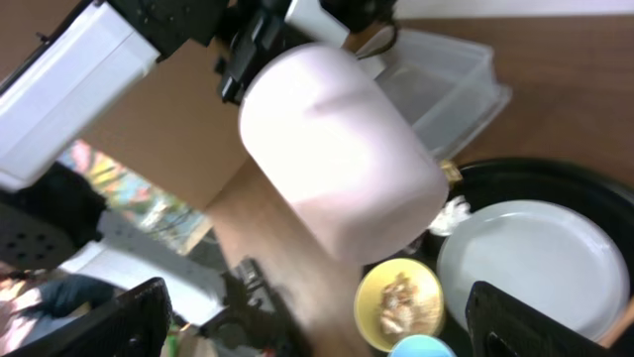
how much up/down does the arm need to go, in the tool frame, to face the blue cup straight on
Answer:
I'd say 23.5 cm down.
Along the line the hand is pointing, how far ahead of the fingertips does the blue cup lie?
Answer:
About 17.0 cm, forward only.
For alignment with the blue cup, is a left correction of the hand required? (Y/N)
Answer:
N
